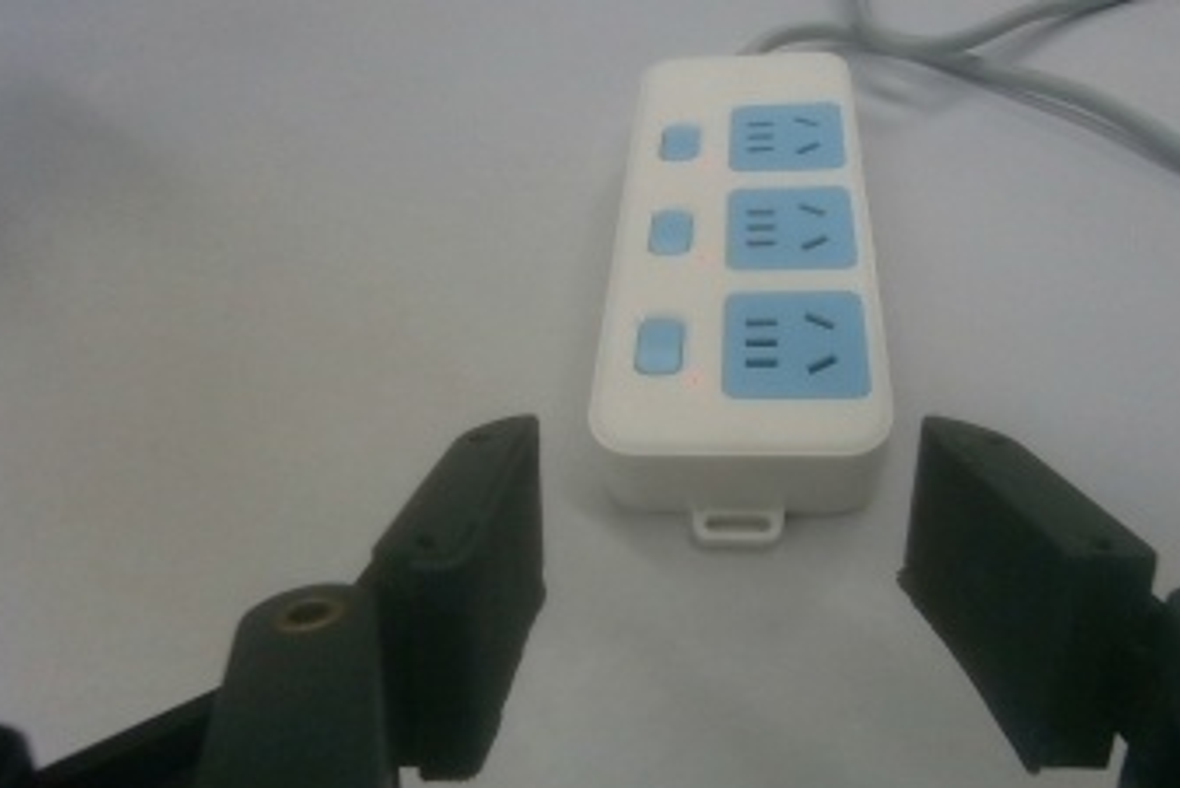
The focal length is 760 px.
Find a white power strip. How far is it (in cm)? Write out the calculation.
Pixel: (740, 401)
Opposite edges: (607, 299), (877, 299)
Apparent size = 877 - 607 = 270 px
True size ≈ 6.9 cm
Distance from the camera = focal length · true size / apparent size = 760 · 6.9 / 270 = 19.4 cm
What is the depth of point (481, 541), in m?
0.07
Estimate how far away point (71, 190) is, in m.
0.30
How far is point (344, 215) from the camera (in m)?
0.28
